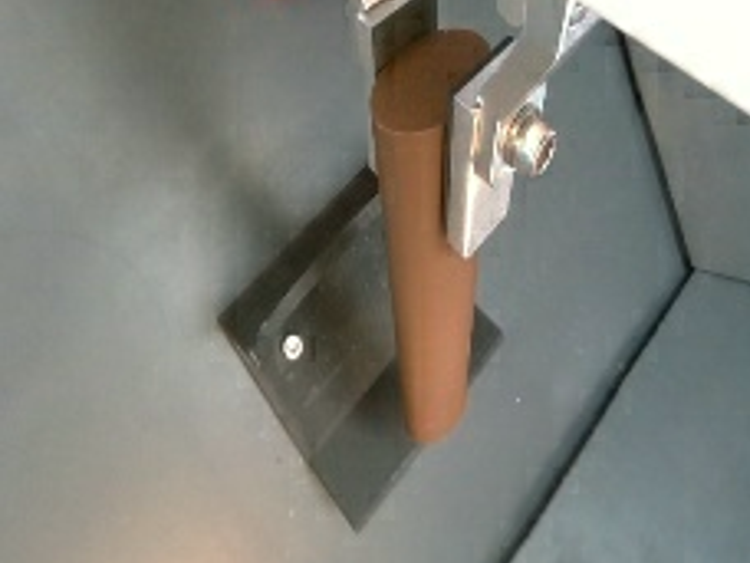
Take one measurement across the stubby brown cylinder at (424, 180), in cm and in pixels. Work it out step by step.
True size ≈ 14.0 cm
Edge pixels: (411, 435), (432, 37)
Size in the image = √((432 - 411)² + (435 - 37)²) = 399 px
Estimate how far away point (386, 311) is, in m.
0.301
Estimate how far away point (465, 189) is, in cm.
12.3
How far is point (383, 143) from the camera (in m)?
0.127
